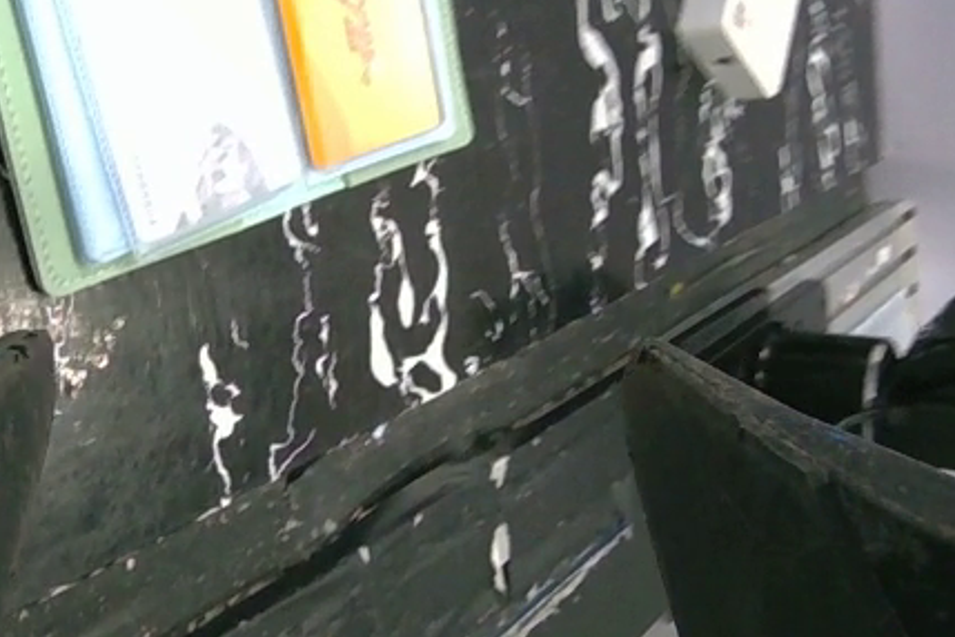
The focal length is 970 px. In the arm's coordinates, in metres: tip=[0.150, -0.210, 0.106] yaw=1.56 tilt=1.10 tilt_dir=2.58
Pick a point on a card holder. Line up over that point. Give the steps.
Card holder: at (74, 223)
Where the gripper would land: (28, 317)
Offset right in the picture ~ 0.008 m
Offset up in the picture ~ 0.021 m
Picture right, in the arm's axes = (cos(yaw), sin(yaw)) = (cos(1.56), sin(1.56)) = (0.011, 1.000)
Picture up, in the arm's axes = (-sin(yaw), cos(yaw)) = (-1.000, 0.011)
Move = offset right * picture right + offset up * picture up = 0.008 * (0.011, 1.000) + 0.021 * (-1.000, 0.011) = (-0.021, 0.008) m
New position = tip + move = (0.150, -0.210) + (-0.021, 0.008) = (0.129, -0.202) m
Length of the move = sqrt((-0.021)**2 + 0.008**2) = 0.022 m
Already lined up (within 0.02 m)? 0.022 >= 0.02, so no
